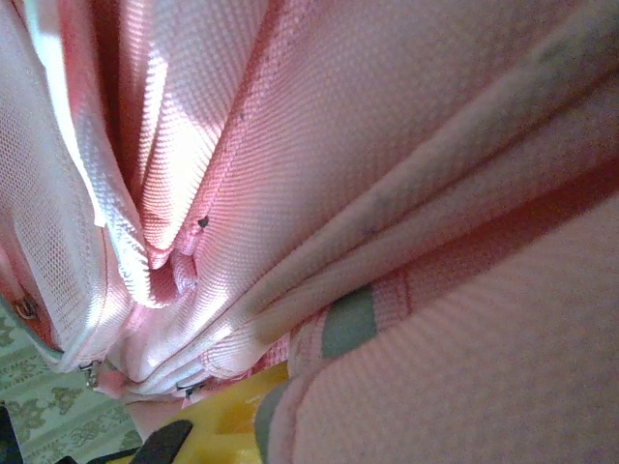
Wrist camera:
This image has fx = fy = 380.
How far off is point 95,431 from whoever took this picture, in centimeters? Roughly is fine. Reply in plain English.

The distance from the camera to point 95,431 is 64 cm.

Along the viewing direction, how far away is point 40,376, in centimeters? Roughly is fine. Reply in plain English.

From the viewpoint of this photo, point 40,376 is 61 cm away.

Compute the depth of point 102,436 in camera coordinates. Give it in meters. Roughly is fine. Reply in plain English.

Point 102,436 lies at roughly 0.65 m from the camera.

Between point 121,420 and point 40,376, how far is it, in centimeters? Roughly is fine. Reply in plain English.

Going straight from point 40,376 to point 121,420 covers 16 cm.

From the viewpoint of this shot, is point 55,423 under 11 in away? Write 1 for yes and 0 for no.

0

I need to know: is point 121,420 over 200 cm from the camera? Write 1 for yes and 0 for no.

0

